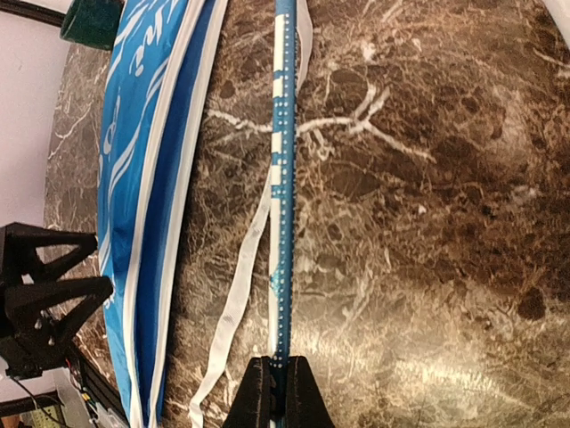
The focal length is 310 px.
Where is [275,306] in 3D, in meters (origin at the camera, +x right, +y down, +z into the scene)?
(0.000, 0.027, 0.087)

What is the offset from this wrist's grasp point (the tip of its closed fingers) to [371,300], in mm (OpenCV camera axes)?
(53, -4, 67)

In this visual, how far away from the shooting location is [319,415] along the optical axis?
0.197 ft

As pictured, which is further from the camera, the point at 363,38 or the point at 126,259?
the point at 126,259

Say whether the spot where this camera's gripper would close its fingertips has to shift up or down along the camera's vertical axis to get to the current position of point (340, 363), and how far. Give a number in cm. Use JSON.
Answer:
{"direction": "down", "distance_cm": 3.9}

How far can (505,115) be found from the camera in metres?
0.119

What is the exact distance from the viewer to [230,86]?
0.739 ft

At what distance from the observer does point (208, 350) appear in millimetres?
233

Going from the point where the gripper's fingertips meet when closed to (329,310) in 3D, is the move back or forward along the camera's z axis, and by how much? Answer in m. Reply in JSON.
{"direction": "forward", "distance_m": 0.081}

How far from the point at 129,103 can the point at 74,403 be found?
673 millimetres

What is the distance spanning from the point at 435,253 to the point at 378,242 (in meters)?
0.032

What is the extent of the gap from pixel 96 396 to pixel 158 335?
0.328 m

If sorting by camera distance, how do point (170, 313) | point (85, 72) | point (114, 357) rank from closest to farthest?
point (170, 313) < point (114, 357) < point (85, 72)

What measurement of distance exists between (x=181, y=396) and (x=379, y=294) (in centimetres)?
22.7

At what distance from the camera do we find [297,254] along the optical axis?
18.8 centimetres

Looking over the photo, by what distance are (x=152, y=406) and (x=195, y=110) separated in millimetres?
302

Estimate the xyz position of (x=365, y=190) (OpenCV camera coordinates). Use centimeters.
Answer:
(4.9, -1.3, 16.4)

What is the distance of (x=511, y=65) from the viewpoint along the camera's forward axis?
115mm

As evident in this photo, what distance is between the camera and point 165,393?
273mm

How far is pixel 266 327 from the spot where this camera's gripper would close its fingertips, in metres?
0.110

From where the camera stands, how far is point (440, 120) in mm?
140

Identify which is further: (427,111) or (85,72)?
(85,72)

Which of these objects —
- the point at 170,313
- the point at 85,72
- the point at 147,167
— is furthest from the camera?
the point at 85,72

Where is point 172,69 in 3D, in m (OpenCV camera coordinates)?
(-0.081, -0.113, 0.209)

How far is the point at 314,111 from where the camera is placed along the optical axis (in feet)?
0.600

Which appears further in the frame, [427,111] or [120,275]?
[120,275]

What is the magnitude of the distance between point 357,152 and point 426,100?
50mm
